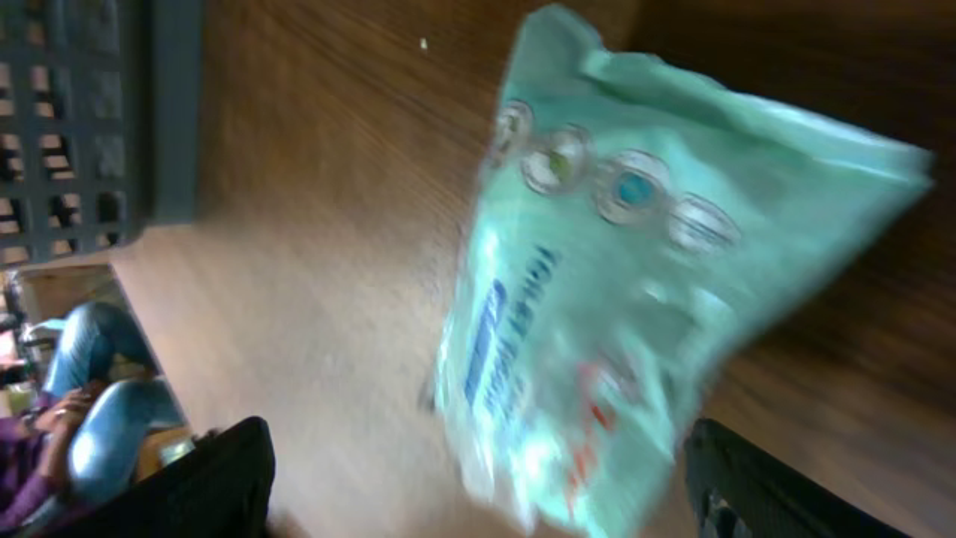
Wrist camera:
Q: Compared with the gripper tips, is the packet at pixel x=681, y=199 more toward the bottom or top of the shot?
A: Top.
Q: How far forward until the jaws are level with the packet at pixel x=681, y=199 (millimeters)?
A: About 8 millimetres.
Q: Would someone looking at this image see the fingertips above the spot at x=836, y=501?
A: Yes.
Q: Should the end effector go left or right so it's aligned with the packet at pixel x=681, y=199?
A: Right.
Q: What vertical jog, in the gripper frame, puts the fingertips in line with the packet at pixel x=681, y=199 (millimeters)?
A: Up: 47 millimetres.
